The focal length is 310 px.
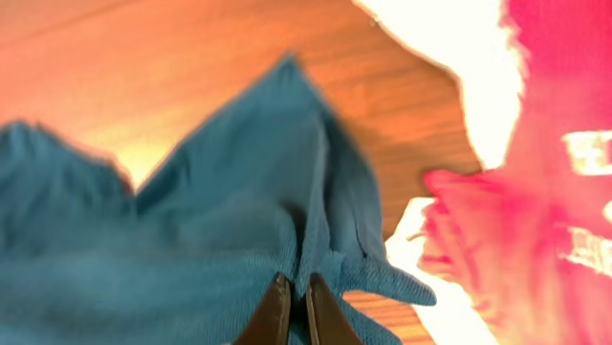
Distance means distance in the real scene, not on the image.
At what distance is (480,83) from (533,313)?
0.919ft

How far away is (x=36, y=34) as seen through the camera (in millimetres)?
616

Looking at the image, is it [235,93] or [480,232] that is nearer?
[480,232]

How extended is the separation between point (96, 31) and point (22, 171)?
0.287 m

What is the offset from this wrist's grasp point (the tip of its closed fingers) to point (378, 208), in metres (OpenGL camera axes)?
(0.100, -0.014, -0.316)

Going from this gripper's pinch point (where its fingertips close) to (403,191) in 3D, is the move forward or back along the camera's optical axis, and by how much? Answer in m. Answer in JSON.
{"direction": "forward", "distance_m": 0.316}

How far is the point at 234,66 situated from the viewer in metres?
0.507

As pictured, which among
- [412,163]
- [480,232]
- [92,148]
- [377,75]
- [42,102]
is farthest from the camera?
[42,102]

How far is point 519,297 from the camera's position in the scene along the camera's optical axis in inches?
13.81

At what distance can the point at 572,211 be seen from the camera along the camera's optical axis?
0.349 meters

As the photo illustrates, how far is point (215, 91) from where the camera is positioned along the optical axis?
50.4cm

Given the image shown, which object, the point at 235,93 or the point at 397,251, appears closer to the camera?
the point at 397,251

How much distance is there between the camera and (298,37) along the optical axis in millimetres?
494

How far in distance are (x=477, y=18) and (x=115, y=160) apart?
58.9 centimetres

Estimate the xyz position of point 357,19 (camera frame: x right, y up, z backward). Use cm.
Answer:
(8.4, 23.6, -48.1)

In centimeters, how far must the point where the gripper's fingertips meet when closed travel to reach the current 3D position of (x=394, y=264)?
31.6

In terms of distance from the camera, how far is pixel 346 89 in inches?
18.05

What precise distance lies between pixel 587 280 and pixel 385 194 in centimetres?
23.0

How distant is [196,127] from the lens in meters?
0.495

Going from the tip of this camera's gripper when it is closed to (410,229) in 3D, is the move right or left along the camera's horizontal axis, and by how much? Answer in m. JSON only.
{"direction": "right", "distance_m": 0.137}

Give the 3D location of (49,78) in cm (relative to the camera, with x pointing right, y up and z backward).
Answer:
(-48.5, 17.9, -58.7)

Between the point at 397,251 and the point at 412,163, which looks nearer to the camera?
the point at 397,251

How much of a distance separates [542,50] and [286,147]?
353 mm

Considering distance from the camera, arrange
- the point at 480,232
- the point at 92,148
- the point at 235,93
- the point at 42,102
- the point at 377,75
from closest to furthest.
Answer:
the point at 480,232
the point at 377,75
the point at 235,93
the point at 92,148
the point at 42,102

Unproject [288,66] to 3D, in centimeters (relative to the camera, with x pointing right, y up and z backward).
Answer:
(-2.3, 16.4, -48.4)

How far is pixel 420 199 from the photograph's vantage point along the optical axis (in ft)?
1.318

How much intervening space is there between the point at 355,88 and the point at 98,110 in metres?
0.447
